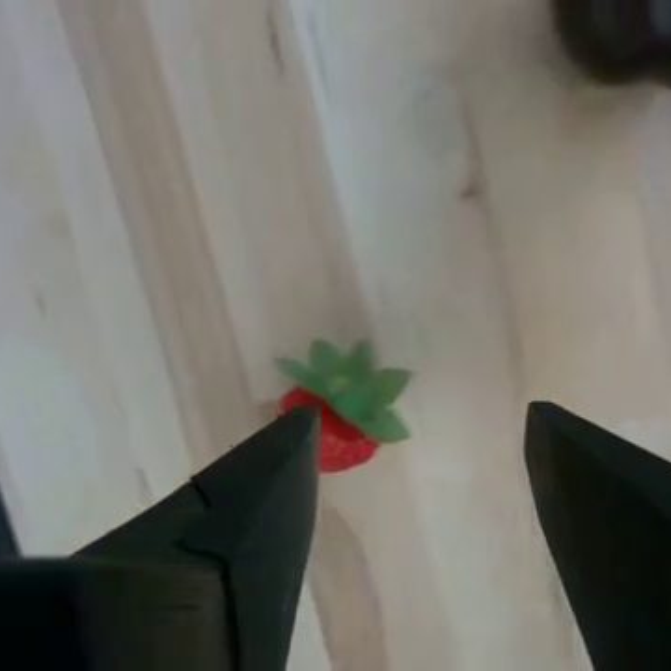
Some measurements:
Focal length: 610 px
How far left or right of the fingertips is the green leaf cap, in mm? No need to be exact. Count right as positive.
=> -21
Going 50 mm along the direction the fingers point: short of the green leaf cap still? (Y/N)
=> Y
